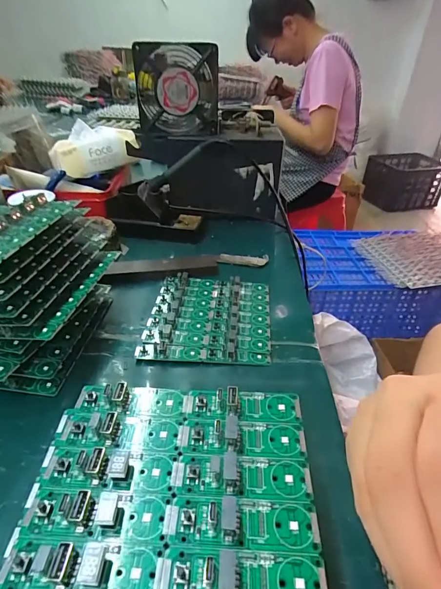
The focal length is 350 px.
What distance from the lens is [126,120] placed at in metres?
1.157

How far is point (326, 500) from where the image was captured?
0.254 m

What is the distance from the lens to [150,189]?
1.763 ft

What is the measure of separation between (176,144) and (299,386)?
403 millimetres

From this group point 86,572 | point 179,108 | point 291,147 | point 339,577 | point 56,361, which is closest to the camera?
point 86,572

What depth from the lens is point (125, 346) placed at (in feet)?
1.225

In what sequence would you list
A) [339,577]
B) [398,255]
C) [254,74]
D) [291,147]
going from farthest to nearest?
1. [254,74]
2. [291,147]
3. [398,255]
4. [339,577]

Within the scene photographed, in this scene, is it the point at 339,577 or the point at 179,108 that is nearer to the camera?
the point at 339,577

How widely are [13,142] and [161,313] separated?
0.417 m

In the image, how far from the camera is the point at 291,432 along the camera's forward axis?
0.670ft

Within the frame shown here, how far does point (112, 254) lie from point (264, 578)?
0.323m

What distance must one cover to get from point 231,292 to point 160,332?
10.9 cm

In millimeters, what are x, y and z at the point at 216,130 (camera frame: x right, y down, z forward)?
(-6, -259, 557)

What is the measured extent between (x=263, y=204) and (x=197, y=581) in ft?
1.785

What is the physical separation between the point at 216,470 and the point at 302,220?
1.448 m

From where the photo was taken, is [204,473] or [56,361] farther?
[56,361]

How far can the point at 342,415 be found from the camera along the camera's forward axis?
0.761 metres

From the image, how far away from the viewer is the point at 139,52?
46.3 cm

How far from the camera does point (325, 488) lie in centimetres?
25.9

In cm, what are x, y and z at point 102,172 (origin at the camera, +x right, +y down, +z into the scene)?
(-20.1, -20.8, 60.3)

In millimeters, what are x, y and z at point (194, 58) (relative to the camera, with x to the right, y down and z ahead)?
(-36, -323, 485)

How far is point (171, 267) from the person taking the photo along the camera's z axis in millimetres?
477

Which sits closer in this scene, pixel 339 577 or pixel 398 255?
pixel 339 577
